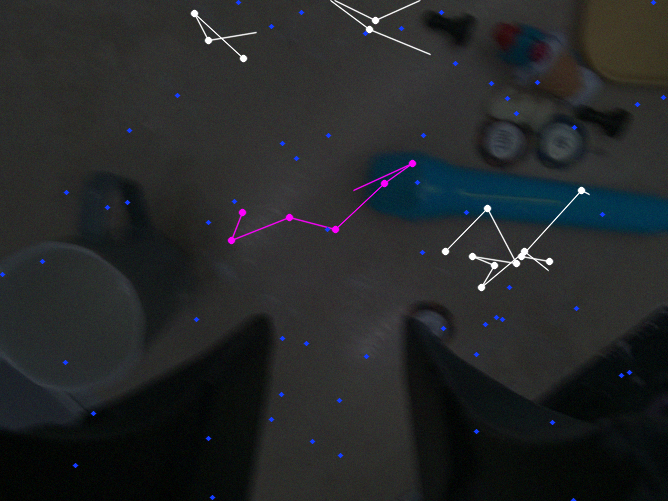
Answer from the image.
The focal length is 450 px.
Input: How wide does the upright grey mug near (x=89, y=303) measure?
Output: 8 centimeters wide.
